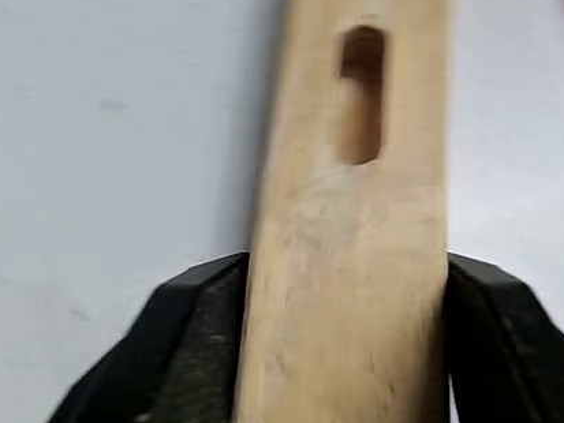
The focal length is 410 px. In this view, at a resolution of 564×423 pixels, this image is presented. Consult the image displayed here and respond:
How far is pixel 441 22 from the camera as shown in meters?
0.098

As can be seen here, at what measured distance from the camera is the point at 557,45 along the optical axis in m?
0.120

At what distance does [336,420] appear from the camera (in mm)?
72

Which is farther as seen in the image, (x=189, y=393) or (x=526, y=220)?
(x=526, y=220)

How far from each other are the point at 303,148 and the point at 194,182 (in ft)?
0.112

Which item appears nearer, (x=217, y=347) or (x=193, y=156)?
(x=217, y=347)

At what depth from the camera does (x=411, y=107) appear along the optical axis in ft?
0.299

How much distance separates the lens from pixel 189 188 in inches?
4.36

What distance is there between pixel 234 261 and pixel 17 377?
0.188 feet

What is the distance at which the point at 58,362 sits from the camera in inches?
3.90

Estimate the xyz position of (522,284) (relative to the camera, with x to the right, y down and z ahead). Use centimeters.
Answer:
(4.1, 1.2, 6.6)

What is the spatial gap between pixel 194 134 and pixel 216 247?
0.105 ft

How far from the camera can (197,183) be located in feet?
0.364

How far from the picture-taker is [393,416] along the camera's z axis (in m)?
0.071

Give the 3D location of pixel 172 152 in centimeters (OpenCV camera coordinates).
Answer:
(-2.8, -1.5, 11.4)

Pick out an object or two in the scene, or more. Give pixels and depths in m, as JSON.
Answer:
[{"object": "wooden leg", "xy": [354, 224], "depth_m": 0.084}]

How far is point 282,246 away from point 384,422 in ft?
0.126
